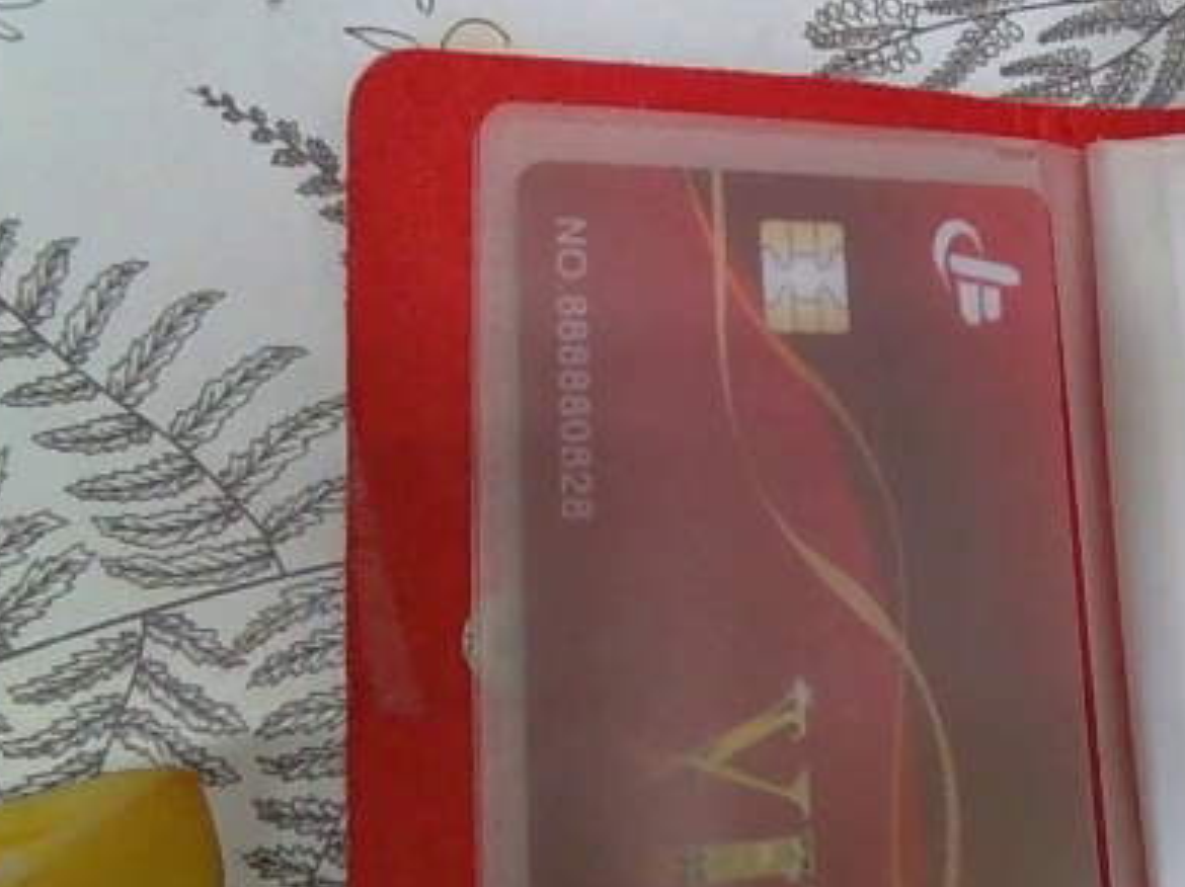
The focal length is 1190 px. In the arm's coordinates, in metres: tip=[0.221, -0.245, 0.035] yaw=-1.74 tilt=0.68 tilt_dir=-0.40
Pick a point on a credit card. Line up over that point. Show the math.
Credit card: pixel (794, 660)
Going straight down, the gripper lands at: (744, 801)
Offset right in the image ≈ 0.005 m
Offset up in the image ≈ 0.012 m
Image right, in the arm's axes = (cos(yaw), sin(yaw)) = (cos(-1.74), sin(-1.74)) = (-0.168, -0.986)
Image up, in the arm's axes = (-sin(yaw), cos(yaw)) = (0.986, -0.168)
Move = offset right × image right + offset up × image up = 0.005 × (-0.168, -0.986) + 0.012 × (0.986, -0.168) = (0.011, -0.007) m
Goal = tip + move = (0.221, -0.245) + (0.011, -0.007) = (0.232, -0.252) m
Length of the move = √(0.011² + (-0.007)²) = 0.013 m
Lined up before the move (within 0.02 m)? 0.013 < 0.02, so yes
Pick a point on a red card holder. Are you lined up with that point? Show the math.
Red card holder: pixel (414, 569)
Going straight down, the gripper lands at: (744, 801)
Offset right in the image ≈ -0.029 m
Offset up in the image ≈ 0.020 m
Image right, in the arm's axes = (cos(yaw), sin(yaw)) = (cos(-1.74), sin(-1.74)) = (-0.168, -0.986)
Image up, in the arm's axes = (-sin(yaw), cos(yaw)) = (0.986, -0.168)
Move = offset right × image right + offset up × image up = -0.029 × (-0.168, -0.986) + 0.020 × (0.986, -0.168) = (0.025, 0.025) m
Goal = tip + move = (0.221, -0.245) + (0.025, 0.025) = (0.246, -0.220) m
Length of the move = √(0.025² + 0.025²) = 0.035 m
Lined up (within 0.02 m)? 0.035 ≥ 0.02, so no
